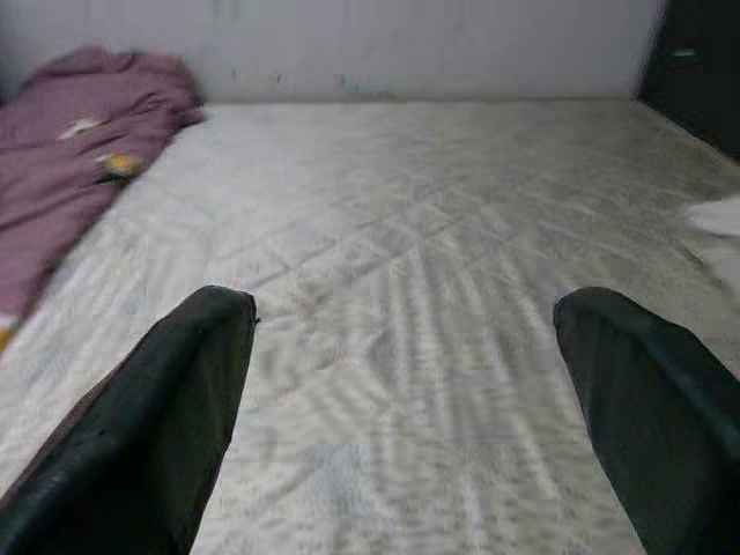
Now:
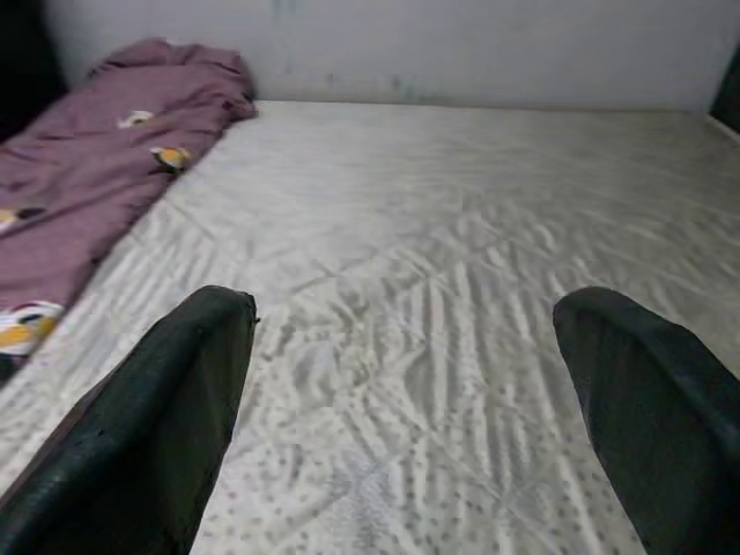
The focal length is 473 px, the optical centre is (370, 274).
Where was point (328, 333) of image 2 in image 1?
[292, 322]
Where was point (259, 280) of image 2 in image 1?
[221, 277]
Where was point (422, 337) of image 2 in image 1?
[382, 318]
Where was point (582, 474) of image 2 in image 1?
[536, 428]
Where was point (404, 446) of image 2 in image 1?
[371, 419]
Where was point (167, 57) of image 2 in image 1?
[107, 65]
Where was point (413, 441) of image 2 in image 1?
[379, 413]
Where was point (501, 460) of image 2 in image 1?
[462, 423]
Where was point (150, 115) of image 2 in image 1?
[94, 124]
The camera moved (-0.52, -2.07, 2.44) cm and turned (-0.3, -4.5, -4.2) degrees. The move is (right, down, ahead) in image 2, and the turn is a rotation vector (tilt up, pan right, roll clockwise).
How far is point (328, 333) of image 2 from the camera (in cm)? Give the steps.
In image 1: (292, 322)
Lens distortion: small
Without the rotation = (292, 322) rotated by (0.3, 4.5, 4.2) degrees = (327, 315)
Disparity in y = 315 − 333 = -18 px
Pixels from centre = 315 − 274 = 41 px
Depth = (focal length × move down − pixels from centre × move ahead) / disparity = (473 × (-2.07) − 41 × 2.44) / (-18) = (-979.11 − 100.04) / (-18) = -1079.15 / (-18) = 60.0 cm
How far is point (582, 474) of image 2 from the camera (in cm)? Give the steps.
In image 1: (536, 428)
Lens distortion: small
Without the rotation = (536, 428) rotated by (0.3, 4.5, 4.2) degrees = (566, 443)
Disparity in y = 443 − 474 = -31 px
Pixels from centre = 443 − 274 = 169 px
Depth = (focal length × move down − pixels from centre × move ahead) / disparity = (473 × (-2.07) − 169 × 2.44) / (-31) = (-979.11 − 412.36) / (-31) = -1391.47 / (-31) = 44.9 cm
